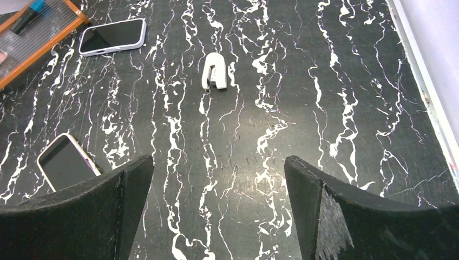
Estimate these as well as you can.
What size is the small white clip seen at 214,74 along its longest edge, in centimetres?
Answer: 6
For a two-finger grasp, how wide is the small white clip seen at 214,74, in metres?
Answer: 0.04
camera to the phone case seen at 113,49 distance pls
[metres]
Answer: 0.50
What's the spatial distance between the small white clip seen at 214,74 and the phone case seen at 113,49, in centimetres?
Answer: 25
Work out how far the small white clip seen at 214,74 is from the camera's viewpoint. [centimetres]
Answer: 41
